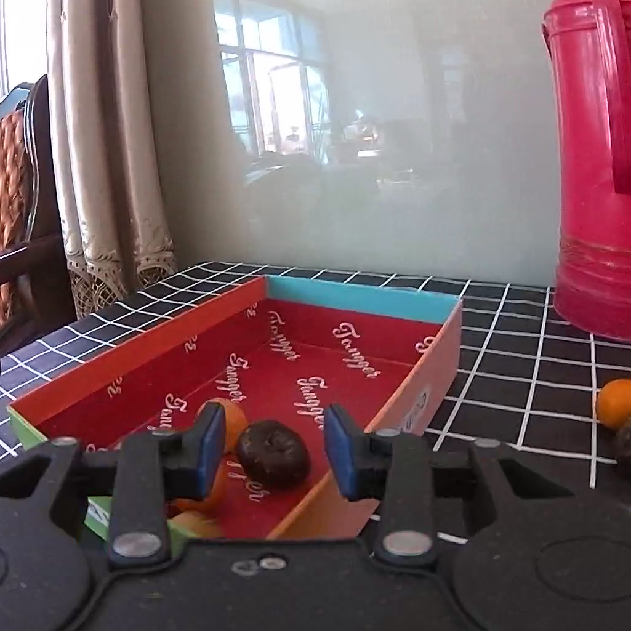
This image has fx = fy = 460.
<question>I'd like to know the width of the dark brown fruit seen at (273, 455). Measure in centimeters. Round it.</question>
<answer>3</answer>
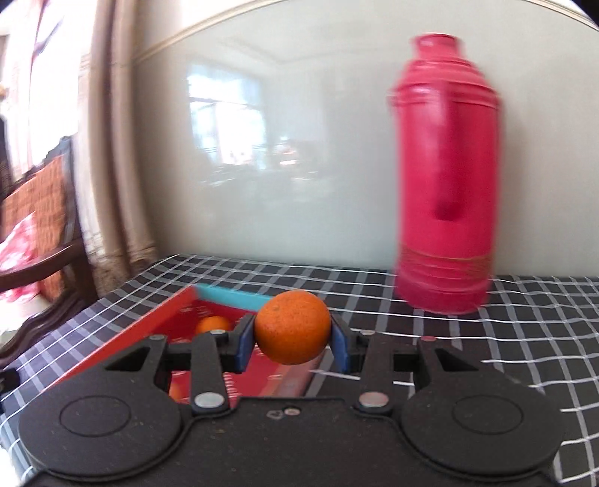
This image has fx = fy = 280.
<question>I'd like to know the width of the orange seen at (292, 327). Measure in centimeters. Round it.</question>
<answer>3</answer>
